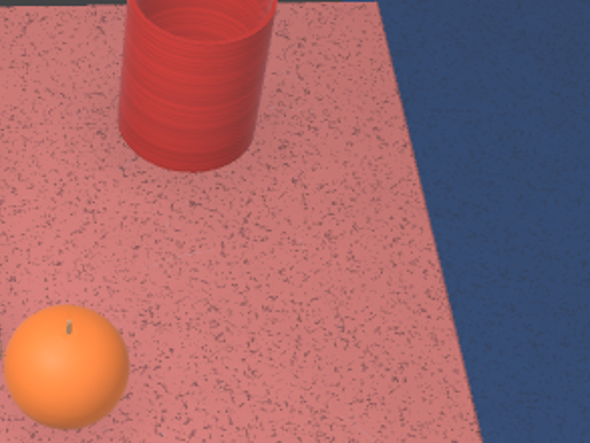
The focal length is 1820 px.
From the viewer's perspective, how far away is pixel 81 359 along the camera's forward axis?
0.976 meters

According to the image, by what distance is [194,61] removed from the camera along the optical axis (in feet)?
3.548

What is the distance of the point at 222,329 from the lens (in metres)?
1.080

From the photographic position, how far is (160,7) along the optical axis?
115.6 cm

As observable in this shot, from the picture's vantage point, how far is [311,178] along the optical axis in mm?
1167

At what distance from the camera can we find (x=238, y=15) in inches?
45.67

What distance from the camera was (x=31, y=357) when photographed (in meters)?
0.977

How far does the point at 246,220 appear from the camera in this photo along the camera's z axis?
1137 millimetres
